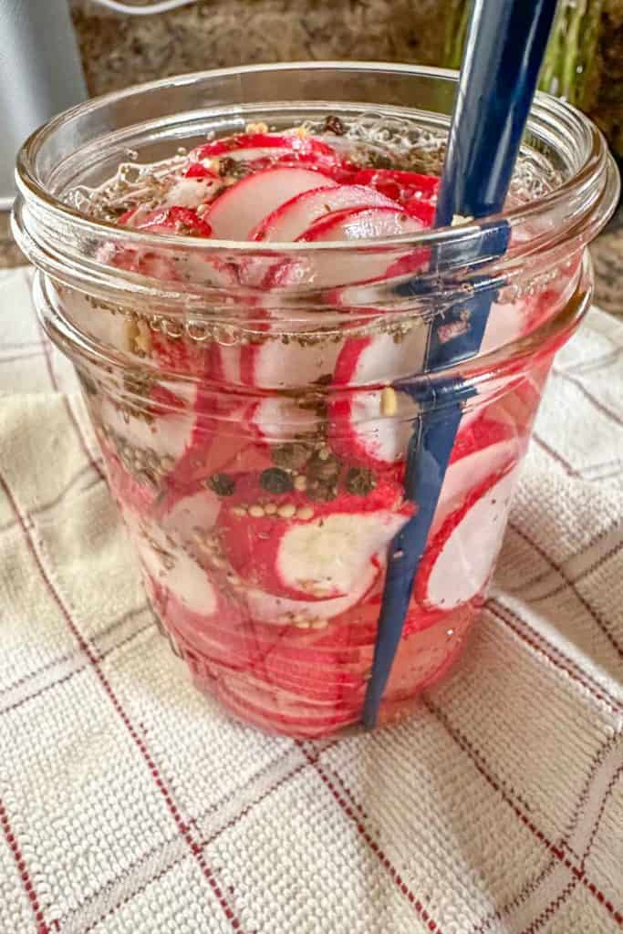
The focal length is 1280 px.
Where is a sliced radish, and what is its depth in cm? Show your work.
Position in the image: (307, 537)
Endpoints: (223, 544), (406, 520)
Span in the image = √((406 − 223)² + (544 − 520)²) = 185 px
Physical span ≈ 2.9 cm
Distance = focal length × physical span ÷ span in the image = 1280 × 2.9 ÷ 185 = 20.1 cm
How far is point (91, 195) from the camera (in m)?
0.247
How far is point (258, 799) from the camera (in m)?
0.227
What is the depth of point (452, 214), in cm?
18.0
